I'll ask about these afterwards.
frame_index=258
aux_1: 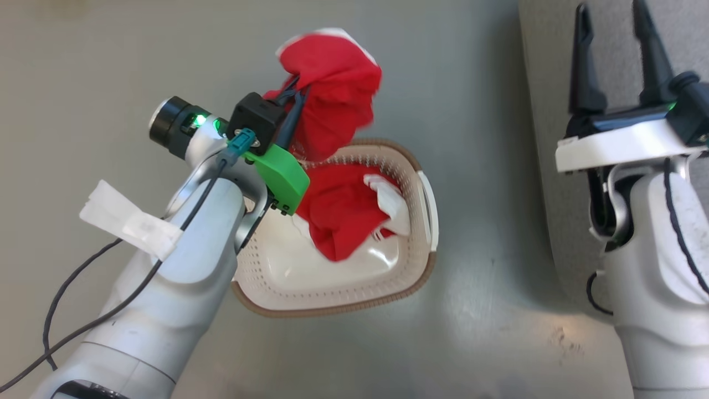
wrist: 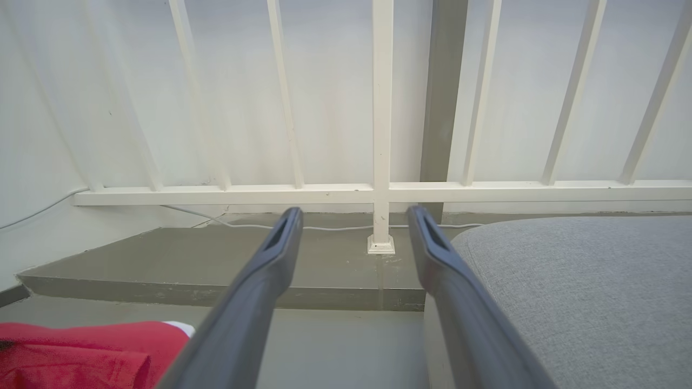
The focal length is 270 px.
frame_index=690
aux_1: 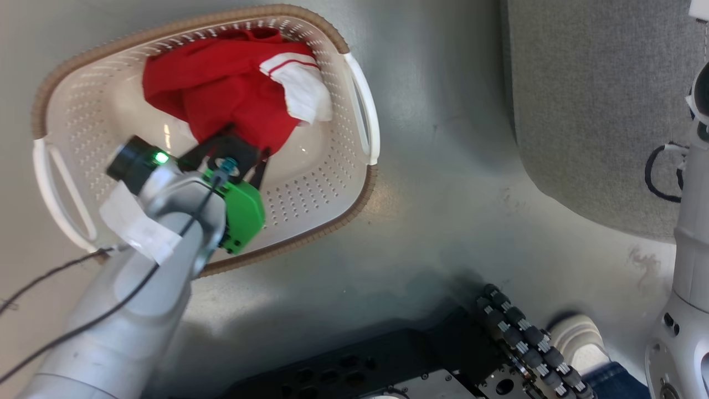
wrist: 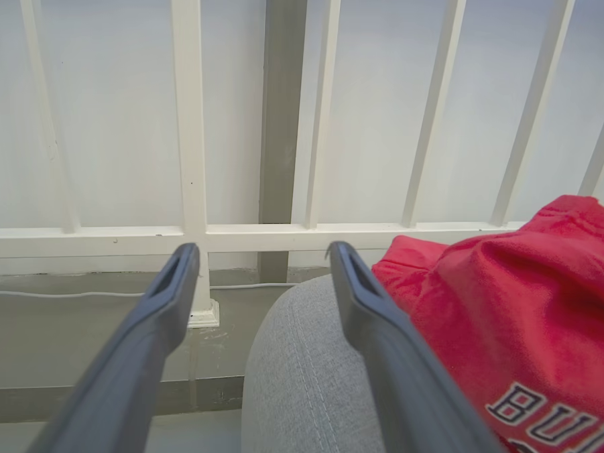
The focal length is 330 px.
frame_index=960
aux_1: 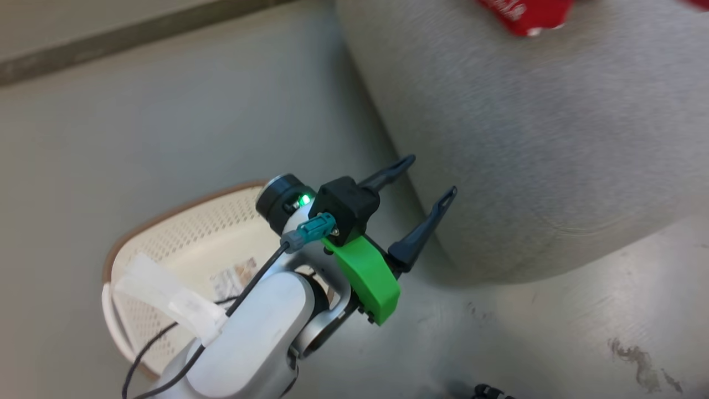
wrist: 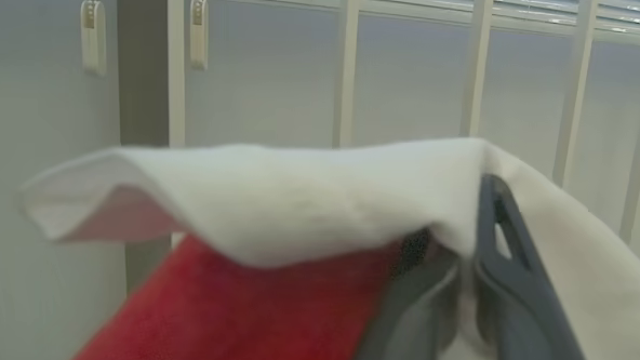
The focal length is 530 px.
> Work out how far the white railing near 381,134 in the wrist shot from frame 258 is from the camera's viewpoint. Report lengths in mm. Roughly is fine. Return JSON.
{"estimate_mm": 580}
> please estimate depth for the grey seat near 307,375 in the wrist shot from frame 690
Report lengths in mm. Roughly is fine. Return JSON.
{"estimate_mm": 217}
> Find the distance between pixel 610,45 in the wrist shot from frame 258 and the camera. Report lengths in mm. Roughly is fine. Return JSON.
{"estimate_mm": 671}
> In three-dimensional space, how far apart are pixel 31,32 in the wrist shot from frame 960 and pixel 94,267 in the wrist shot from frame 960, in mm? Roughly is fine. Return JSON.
{"estimate_mm": 339}
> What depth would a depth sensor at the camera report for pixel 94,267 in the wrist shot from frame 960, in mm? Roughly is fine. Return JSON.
{"estimate_mm": 867}
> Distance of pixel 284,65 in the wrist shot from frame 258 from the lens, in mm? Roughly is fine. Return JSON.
{"estimate_mm": 533}
